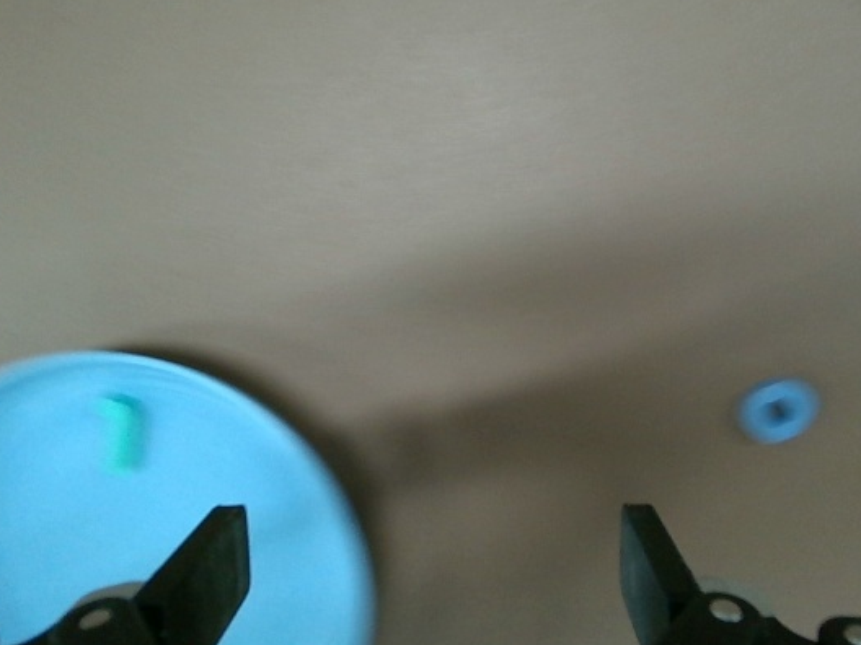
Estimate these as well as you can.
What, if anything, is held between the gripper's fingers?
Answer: Nothing
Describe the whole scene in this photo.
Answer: A slightly blurry view looks down on a plain greyish-brown surface, with two dark gripper fingers reaching in from the bottom edge. A round blue plate with a small green piece on it sits at the lower left, and a small blue ring-shaped object lies on the right. Soft shadows fall across the surface.
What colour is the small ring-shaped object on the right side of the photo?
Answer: The ring-shaped object is blue.
Tell the distance of the fingers tips to the blue plate at pixel (48,533).
Answer: About 8.2 inches
